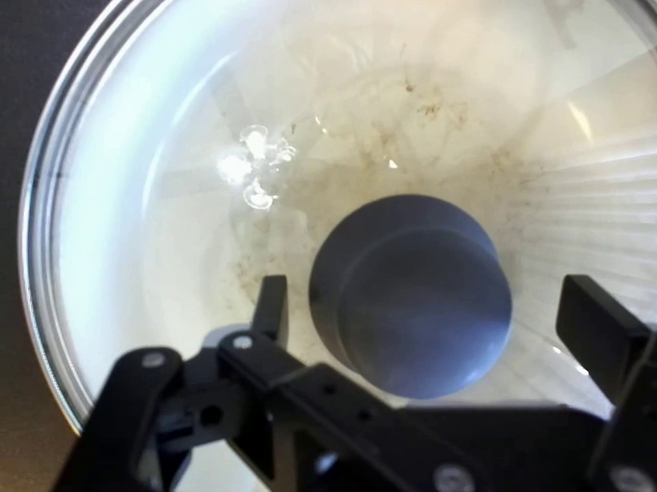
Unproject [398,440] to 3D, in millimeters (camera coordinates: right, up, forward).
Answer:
(11, -30, 77)

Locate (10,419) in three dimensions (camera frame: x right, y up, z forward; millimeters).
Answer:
(-172, -94, 273)

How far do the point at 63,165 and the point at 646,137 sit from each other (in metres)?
0.235

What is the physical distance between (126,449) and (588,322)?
4.85 inches

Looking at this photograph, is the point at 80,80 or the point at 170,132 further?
the point at 170,132

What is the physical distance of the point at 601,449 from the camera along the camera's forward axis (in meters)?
0.075

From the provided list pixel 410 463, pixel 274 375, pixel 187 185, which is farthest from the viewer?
pixel 187 185

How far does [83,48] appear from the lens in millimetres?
176

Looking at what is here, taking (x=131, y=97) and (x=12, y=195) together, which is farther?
(x=12, y=195)

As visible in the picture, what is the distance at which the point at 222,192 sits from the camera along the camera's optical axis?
0.248m

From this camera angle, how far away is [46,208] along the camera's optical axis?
0.191 meters

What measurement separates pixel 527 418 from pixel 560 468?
0.013 meters

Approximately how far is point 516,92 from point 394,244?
0.129 meters

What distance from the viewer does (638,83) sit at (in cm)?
20.3

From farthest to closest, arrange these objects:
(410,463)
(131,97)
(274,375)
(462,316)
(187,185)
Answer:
(187,185) > (131,97) > (462,316) > (274,375) > (410,463)

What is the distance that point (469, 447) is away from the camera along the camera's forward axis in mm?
86

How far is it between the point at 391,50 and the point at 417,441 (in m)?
0.206

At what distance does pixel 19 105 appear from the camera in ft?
0.803

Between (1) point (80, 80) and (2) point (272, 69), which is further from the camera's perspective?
(2) point (272, 69)

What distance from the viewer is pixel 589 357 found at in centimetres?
14.2

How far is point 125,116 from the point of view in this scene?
0.202 metres

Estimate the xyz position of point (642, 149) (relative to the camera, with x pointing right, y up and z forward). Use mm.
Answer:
(133, 41, 213)

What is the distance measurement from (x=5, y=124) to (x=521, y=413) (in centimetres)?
26.2
